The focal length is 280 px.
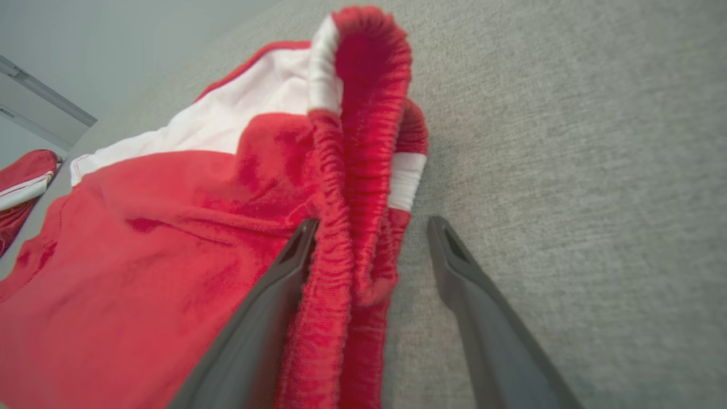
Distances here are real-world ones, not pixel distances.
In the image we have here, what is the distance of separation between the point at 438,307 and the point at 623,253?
0.05 meters

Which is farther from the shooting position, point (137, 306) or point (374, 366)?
point (137, 306)

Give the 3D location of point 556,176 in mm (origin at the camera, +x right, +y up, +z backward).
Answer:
(56, 8, -81)

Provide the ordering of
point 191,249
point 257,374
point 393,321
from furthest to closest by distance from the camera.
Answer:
point 191,249 → point 393,321 → point 257,374

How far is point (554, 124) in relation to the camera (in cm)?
8.8

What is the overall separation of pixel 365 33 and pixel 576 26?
87 mm

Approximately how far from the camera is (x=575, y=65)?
9.4 centimetres

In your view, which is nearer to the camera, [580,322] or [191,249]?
[580,322]

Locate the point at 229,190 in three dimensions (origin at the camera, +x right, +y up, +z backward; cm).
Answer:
(-5.1, 0.5, -10.8)

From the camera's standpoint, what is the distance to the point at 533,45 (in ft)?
0.34

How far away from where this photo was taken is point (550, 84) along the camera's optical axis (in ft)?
0.31

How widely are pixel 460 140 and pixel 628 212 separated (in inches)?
2.01

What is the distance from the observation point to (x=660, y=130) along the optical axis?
0.245ft

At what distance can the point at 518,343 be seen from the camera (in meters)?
0.06

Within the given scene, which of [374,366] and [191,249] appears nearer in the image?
[374,366]

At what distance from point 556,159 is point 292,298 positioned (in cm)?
8.8

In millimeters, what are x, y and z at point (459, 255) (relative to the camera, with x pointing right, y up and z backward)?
(27, -15, -80)

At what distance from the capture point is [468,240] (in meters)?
0.08

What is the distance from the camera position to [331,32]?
68mm

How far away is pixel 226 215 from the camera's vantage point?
10.8 centimetres

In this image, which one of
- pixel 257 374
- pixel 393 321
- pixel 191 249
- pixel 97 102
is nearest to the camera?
pixel 257 374

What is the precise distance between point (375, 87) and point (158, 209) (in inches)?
4.17

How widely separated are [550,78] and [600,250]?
0.06m
